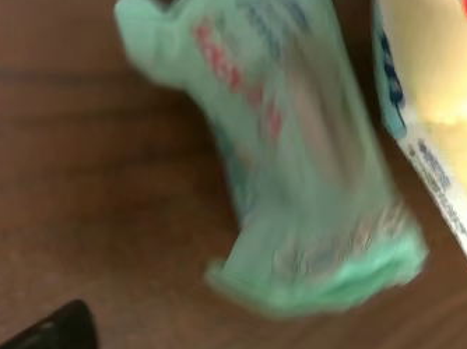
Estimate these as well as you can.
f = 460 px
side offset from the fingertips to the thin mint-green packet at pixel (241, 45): 1.8 centimetres left.
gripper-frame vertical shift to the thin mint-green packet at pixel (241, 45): 4.7 centimetres up.
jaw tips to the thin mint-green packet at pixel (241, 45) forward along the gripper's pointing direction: 6.7 centimetres.
